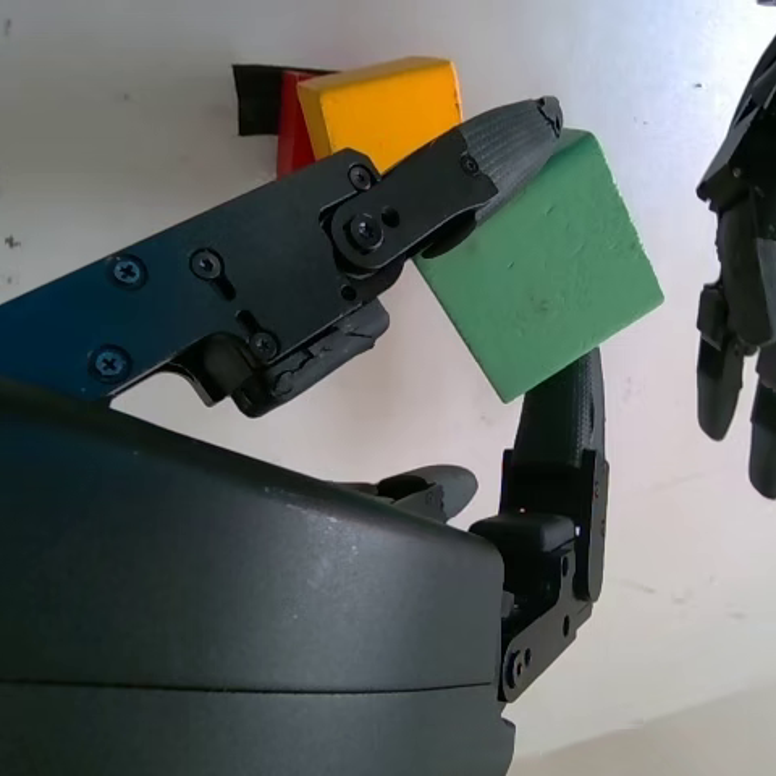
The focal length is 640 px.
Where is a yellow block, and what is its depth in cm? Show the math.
Location: (383, 101)
Edges: (308, 133), (460, 101)
Apparent size = √((460 - 308)² + (133 - 101)²) = 155 px
True size ≈ 5.5 cm
Distance = focal length × true size / apparent size = 640 × 5.5 / 155 = 22.7 cm
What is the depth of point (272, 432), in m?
0.367
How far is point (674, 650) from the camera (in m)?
0.616
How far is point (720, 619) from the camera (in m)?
0.618
